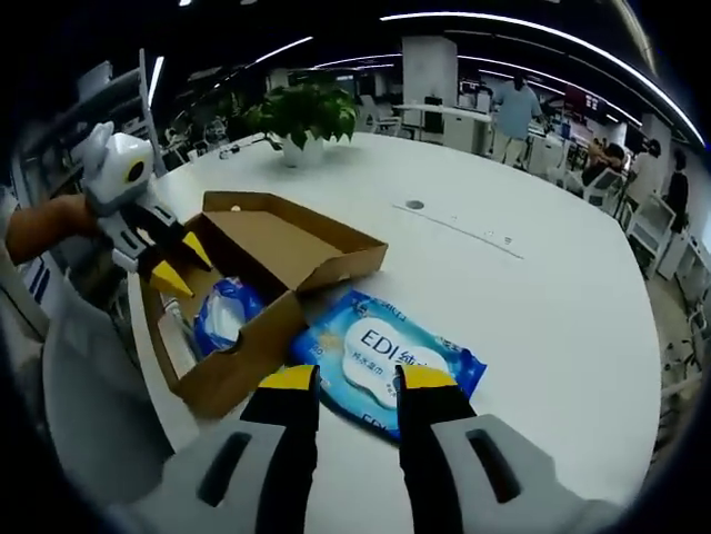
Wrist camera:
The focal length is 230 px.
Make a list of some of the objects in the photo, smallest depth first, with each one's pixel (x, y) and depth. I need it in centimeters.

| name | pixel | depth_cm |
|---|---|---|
| blue wet wipes pack | [358, 346] | 21.9 |
| blue white plastic package | [230, 304] | 25.1 |
| brown cardboard box | [279, 247] | 30.1 |
| green potted plant | [303, 116] | 57.0 |
| white office chair | [381, 124] | 296.0 |
| white office chair | [177, 141] | 360.8 |

